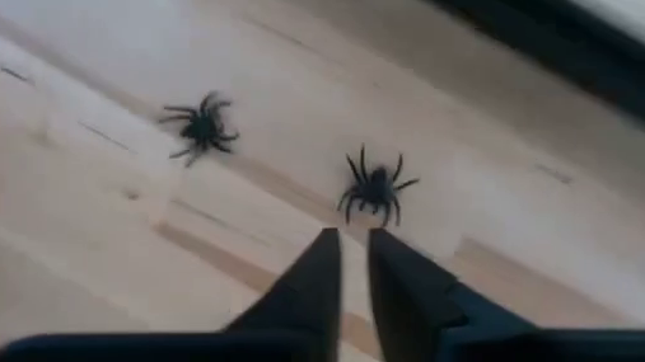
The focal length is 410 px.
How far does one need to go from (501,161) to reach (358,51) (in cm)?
7.1

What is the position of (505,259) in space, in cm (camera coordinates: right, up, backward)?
(7.6, -3.3, -17.2)

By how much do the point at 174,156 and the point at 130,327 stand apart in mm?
88

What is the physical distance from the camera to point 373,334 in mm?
186

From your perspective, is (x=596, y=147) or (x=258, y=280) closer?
(x=596, y=147)

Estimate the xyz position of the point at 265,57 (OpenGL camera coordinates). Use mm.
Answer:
(-23, 49, -164)

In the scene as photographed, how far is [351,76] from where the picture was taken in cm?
16.2

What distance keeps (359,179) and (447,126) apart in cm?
4.0

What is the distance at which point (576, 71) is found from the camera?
0.486 ft

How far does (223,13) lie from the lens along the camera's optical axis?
0.162 m

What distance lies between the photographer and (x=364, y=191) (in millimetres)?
171

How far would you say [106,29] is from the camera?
0.168m

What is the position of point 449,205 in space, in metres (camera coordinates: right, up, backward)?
(0.052, -0.010, -0.169)

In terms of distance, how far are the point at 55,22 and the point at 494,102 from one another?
0.595 feet

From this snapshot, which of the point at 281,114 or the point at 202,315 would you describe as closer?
the point at 281,114

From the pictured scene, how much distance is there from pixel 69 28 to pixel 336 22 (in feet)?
0.366

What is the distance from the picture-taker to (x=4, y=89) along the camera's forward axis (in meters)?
0.178

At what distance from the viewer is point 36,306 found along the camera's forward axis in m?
0.201

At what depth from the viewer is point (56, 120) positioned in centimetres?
17.9

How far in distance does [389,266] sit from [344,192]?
3.60 inches

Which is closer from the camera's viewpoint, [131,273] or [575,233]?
[575,233]
